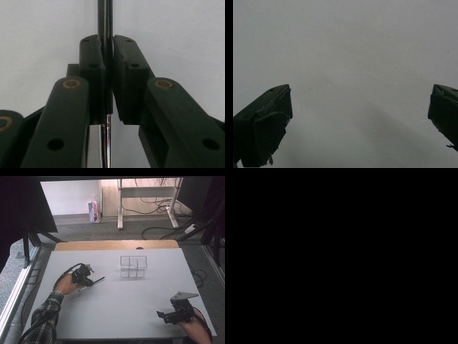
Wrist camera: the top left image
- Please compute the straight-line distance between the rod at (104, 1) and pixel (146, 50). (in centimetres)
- Around 3.6 centimetres, point to point.
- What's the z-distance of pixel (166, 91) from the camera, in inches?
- I'd estimate 3.0 inches.
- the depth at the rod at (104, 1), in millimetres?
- The camera is 104 millimetres from the rod at (104, 1).
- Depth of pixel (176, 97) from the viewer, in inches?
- 2.9 inches or so.
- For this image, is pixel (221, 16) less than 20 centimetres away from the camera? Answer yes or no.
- Yes
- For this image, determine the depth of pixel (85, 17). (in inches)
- That's 4.5 inches.
